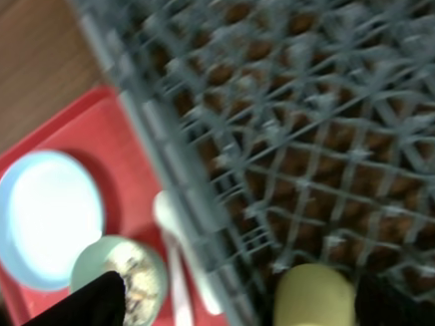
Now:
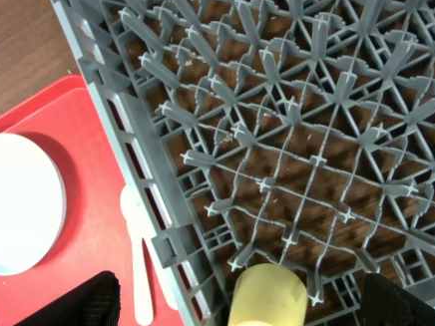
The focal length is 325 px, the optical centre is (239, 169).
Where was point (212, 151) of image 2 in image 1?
[243, 152]
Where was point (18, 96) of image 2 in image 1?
[48, 112]
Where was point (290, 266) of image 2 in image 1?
[332, 265]
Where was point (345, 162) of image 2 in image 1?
[383, 155]
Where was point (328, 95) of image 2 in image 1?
[360, 87]
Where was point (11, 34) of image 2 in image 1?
[39, 52]
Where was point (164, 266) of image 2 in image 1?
[205, 272]
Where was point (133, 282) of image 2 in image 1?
[172, 289]
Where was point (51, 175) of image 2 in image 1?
[84, 187]
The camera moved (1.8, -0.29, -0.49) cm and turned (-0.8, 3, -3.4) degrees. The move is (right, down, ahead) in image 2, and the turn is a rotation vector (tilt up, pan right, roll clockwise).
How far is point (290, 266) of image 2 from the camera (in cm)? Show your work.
In image 1: (332, 265)
Lens distortion: small
With the camera's turn undone = (332, 265) rotated by (0.8, -3, 3.4) degrees = (308, 264)
Parallax in x = 308 - 290 = 18 px
Pixels from centre = 308 - 239 = 69 px
Depth = (focal length * move right - pixels from centre * move ahead) / parallax = (325 * 1.8 - 69 * (-0.49)) / 18 = (585 - (-33.81)) / 18 = 618.81 / 18 = 34.4 cm
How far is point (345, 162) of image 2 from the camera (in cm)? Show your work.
In image 1: (383, 155)
Lens distortion: small
With the camera's turn undone = (383, 155) rotated by (0.8, -3, 3.4) degrees = (364, 159)
Parallax in x = 364 - 345 = 19 px
Pixels from centre = 364 - 239 = 125 px
Depth = (focal length * move right - pixels from centre * move ahead) / parallax = (325 * 1.8 - 125 * (-0.49)) / 19 = (585 - (-61.25)) / 19 = 646.25 / 19 = 34.0 cm
